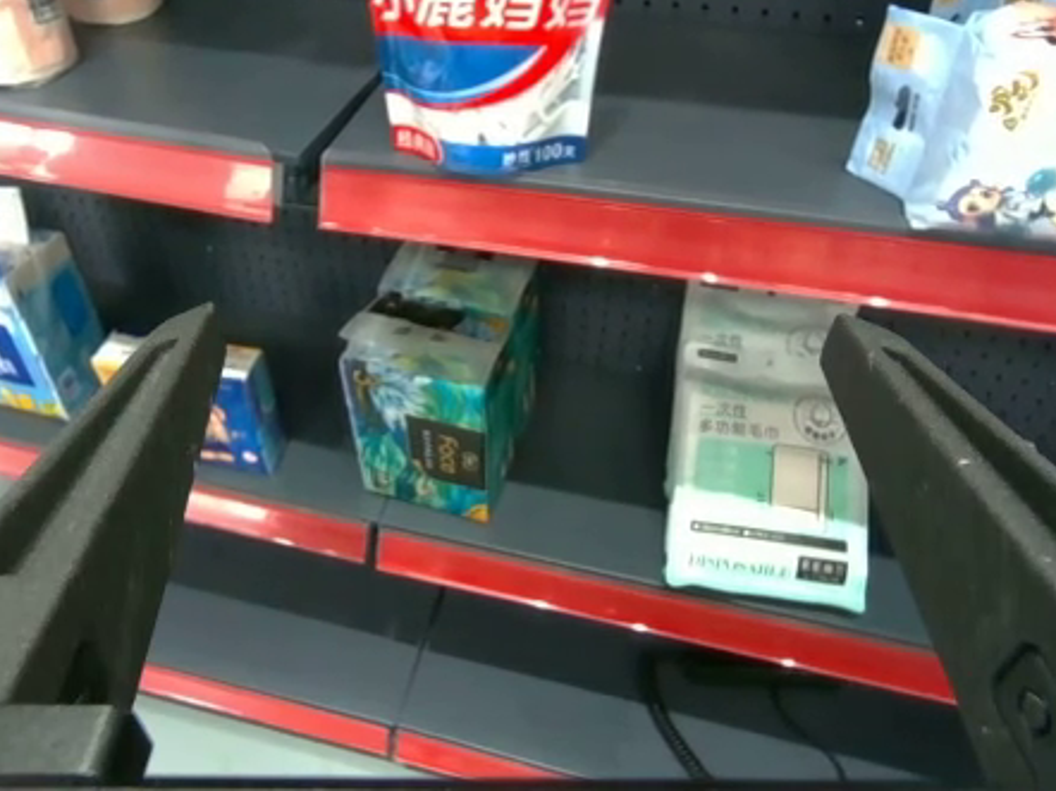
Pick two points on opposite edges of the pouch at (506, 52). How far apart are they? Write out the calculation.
Physical size ~ 13.1 cm
Endpoints: (378, 52), (600, 52)
Size in pixels = 600 - 378 = 222 px
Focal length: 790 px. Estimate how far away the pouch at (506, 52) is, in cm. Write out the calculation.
Depth = focal length * physical size / size in pixels = 790 * 13.1 / 222 = 46.6 cm
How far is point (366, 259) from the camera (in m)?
0.859
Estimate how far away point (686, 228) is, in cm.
46.2
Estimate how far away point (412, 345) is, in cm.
65.4
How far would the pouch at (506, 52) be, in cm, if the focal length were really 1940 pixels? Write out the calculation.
Depth = focal length * physical size / size in pixels = 1940 * 13.1 / 222 = 114.5 cm
